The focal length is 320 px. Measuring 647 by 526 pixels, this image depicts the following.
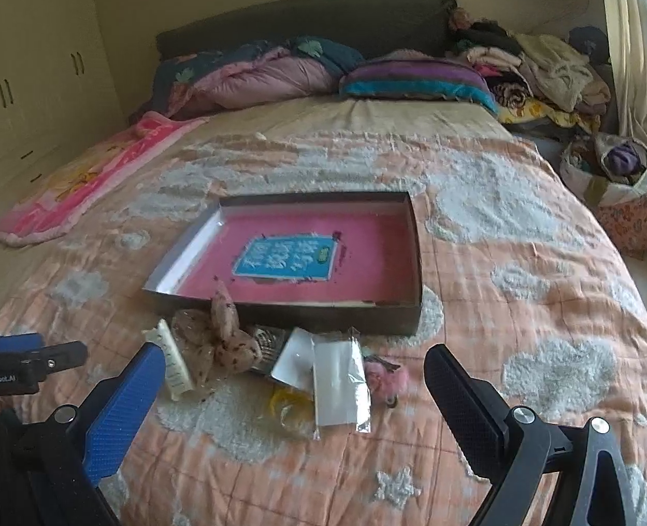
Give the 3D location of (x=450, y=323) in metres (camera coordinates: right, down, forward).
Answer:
(0.128, 0.060, 0.296)

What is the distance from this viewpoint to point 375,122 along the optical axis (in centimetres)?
86.9

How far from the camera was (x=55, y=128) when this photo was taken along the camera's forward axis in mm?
1662

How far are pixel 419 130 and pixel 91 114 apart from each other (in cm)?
273.6

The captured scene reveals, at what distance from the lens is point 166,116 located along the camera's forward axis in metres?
1.252

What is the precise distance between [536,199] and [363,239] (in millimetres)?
340

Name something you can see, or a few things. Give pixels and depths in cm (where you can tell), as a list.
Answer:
- shallow open box (415, 251)
- small pink ornament (384, 380): 23.6 cm
- clear plastic packet (340, 380)
- bed (531, 282): 32.0 cm

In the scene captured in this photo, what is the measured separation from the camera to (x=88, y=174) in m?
0.841

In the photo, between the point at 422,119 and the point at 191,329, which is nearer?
the point at 191,329

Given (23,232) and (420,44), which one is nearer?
(23,232)

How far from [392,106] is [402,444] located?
1.089 metres

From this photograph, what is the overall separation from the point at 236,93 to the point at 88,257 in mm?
1079

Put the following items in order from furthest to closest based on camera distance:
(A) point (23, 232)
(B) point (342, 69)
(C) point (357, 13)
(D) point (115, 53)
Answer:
(D) point (115, 53) → (C) point (357, 13) → (B) point (342, 69) → (A) point (23, 232)

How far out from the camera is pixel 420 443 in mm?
212

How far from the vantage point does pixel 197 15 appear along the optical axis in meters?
1.758

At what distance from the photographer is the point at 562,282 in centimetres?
30.5

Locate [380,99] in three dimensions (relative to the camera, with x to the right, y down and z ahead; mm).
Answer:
(236, -638, 1124)

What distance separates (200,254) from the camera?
43.2 cm
